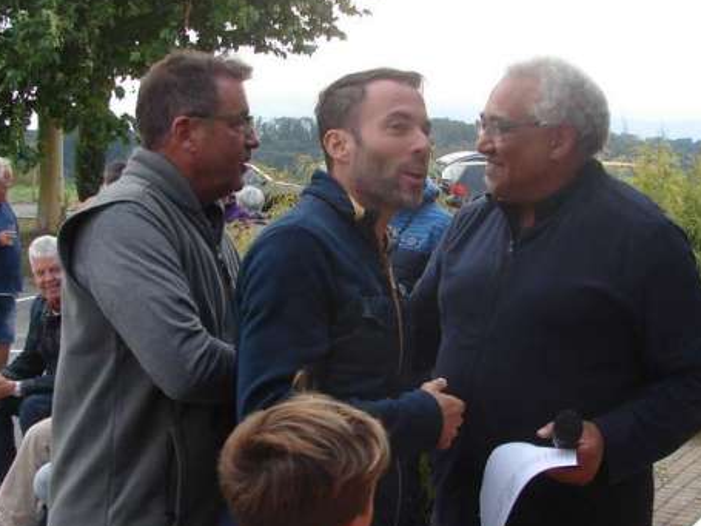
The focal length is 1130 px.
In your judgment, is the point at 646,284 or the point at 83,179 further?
the point at 83,179

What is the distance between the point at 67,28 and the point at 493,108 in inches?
596

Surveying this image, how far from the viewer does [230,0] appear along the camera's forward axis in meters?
17.1

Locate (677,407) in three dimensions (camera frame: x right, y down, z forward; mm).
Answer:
(691, 306, 2408)

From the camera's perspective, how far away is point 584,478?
2.32 m

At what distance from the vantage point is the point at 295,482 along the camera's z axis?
1749mm

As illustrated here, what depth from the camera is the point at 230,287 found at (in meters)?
2.62

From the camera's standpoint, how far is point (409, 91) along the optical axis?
2430 millimetres

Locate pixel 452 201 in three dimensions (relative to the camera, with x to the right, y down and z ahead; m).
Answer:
(0.86, -0.52, 9.57)

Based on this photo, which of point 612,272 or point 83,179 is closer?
point 612,272

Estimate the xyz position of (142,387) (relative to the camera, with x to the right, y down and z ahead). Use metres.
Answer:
(-0.42, 0.25, 2.30)

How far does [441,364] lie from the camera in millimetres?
2645

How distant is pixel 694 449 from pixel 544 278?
6.70 meters

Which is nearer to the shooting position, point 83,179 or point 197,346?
point 197,346

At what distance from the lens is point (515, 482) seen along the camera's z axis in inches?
86.9

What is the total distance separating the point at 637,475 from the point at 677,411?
0.74 feet

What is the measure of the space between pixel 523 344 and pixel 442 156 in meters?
16.4

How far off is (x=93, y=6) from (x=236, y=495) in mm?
16384

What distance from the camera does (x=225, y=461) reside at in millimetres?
1815

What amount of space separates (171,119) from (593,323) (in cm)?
101

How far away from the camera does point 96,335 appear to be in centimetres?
232
